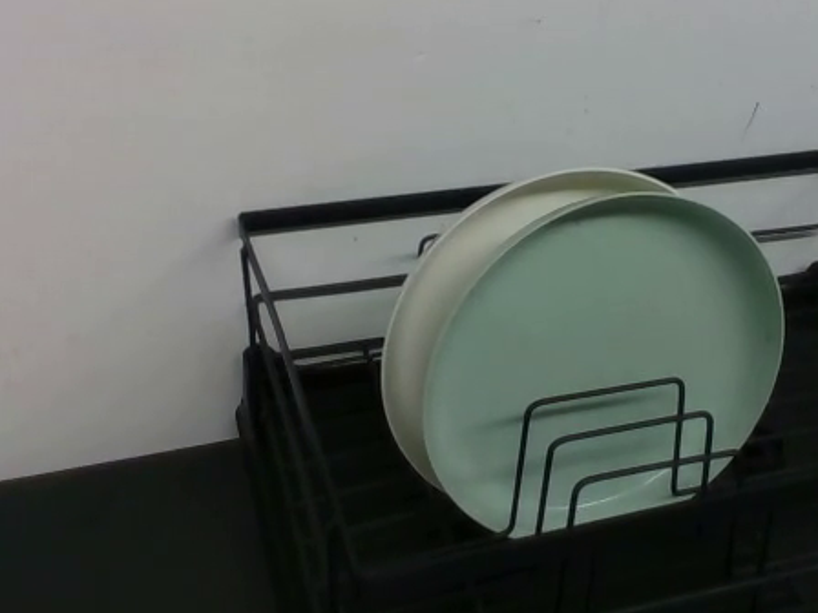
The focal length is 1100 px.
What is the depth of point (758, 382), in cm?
58.8
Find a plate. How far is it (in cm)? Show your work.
Location: (605, 325)
Endpoints: (424, 428), (771, 274)
Span in the image = √((771 − 424)² + (428 − 274)²) = 380 px
True span ≈ 19.2 cm
Depth = focal length × true span ÷ span in the image = 1100 × 19.2 ÷ 380 = 55.6 cm
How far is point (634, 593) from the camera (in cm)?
56.1
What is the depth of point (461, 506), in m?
0.542
